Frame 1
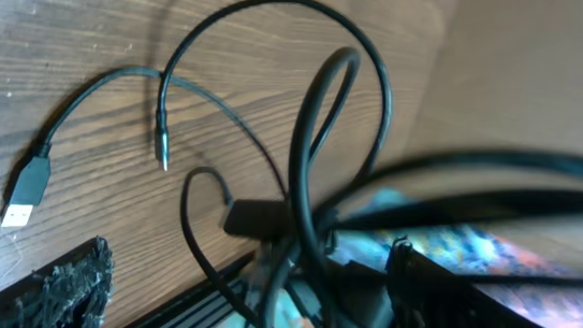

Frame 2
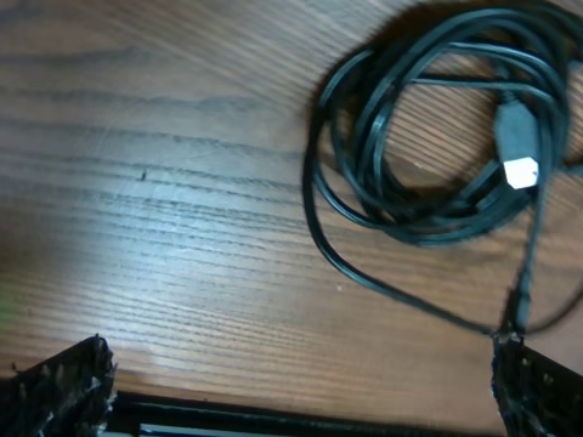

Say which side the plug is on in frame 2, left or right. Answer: right
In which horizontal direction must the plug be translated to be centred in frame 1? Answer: right
